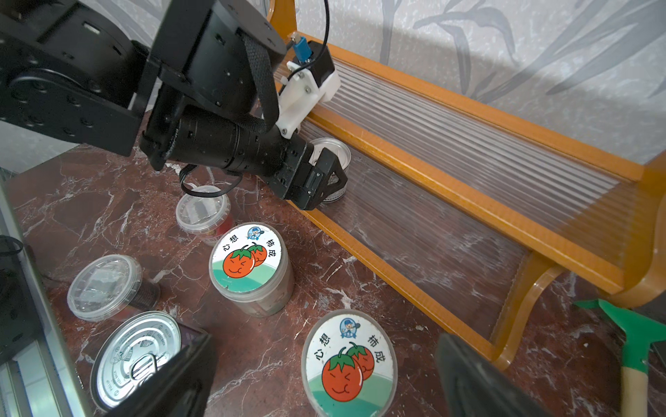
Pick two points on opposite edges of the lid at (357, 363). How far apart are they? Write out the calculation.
Real span ≈ 8.2 cm
Edge pixels: (301, 363), (396, 363)
Span in the image = 396 - 301 = 95 px
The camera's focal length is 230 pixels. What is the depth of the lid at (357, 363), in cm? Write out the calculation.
Distance = focal length · real span / span in the image = 230 · 8.2 / 95 = 19.9 cm
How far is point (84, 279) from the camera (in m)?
0.271
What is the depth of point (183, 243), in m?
0.364
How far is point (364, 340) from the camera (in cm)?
21.1
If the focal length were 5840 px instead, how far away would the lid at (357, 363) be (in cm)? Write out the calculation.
Distance = focal length · real span / span in the image = 5840 · 8.2 / 95 = 504.1 cm
